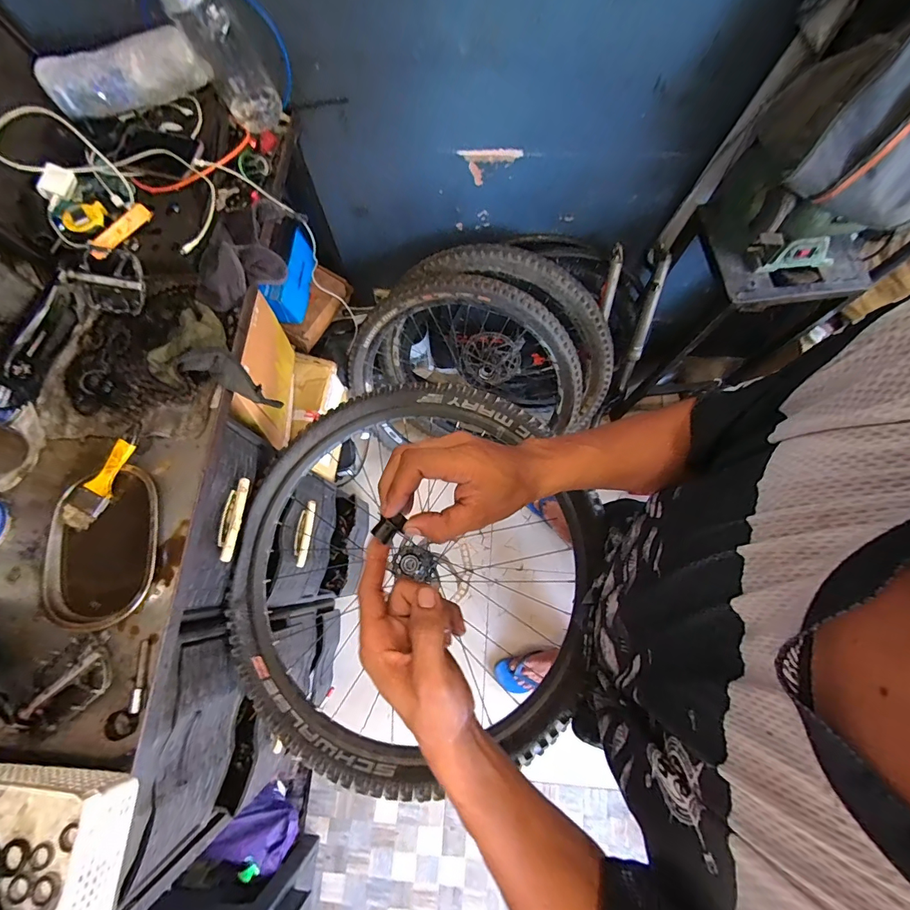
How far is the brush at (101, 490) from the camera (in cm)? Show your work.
Opposite edges: (135, 444), (67, 526)
Real size across the line of sight ~ 15.3 cm
Size in pixels = sqrt((135 - 67)**2 + (526 - 444)**2) = 107 px
Focal length ~ 420 px
Depth = focal length * real size / size in pixels = 420 * 15.3 / 107 = 60.1 cm
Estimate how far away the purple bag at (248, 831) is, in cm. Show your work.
Opposite edges: (281, 784), (213, 861)
Real size across the line of sight ~ 24.8 cm
Size in pixels = sqrt((281 - 213)**2 + (861 - 784)**2) = 103 px
Depth = focal length * real size / size in pixels = 420 * 24.8 / 103 = 101.1 cm
